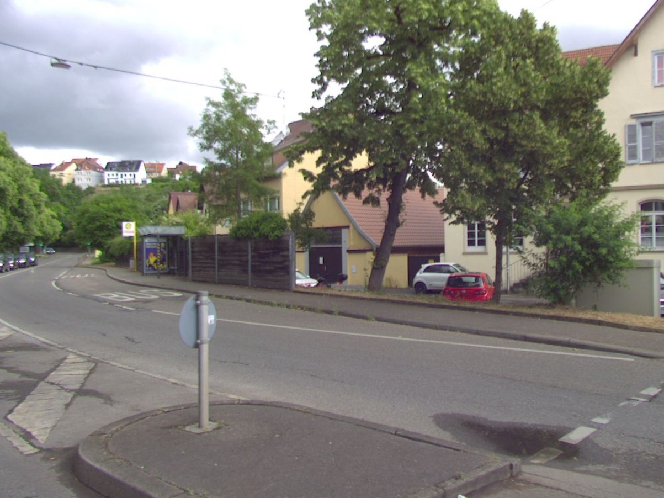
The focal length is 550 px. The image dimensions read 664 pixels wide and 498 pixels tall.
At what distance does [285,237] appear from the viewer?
63.4 feet

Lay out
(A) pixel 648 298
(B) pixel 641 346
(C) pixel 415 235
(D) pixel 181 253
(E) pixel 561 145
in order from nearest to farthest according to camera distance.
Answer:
(B) pixel 641 346, (E) pixel 561 145, (A) pixel 648 298, (D) pixel 181 253, (C) pixel 415 235

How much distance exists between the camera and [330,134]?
1688cm

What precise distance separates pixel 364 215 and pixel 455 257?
729 cm

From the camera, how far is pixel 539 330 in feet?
31.7

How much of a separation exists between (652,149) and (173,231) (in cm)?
2431

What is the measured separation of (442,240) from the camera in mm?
36768

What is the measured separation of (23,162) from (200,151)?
2443 inches

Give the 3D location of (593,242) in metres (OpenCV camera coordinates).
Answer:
(5.60, -0.14, 11.37)

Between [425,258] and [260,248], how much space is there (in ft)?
41.2

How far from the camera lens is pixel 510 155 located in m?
13.6

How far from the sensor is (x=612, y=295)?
41.8ft

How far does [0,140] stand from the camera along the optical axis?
7047 cm

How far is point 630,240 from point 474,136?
3933 mm

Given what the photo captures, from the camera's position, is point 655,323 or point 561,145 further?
point 561,145

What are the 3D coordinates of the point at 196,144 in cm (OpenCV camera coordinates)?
(-550, -416, 2308)

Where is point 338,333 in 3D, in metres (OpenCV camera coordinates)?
(0.15, 1.60, 10.85)

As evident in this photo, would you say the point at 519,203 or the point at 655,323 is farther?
the point at 519,203

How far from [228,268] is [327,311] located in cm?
1016

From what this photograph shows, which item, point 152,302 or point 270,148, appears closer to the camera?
point 152,302

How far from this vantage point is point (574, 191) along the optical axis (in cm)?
1332

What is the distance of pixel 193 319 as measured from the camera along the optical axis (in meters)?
13.9

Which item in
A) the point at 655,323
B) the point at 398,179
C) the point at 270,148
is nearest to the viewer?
the point at 655,323
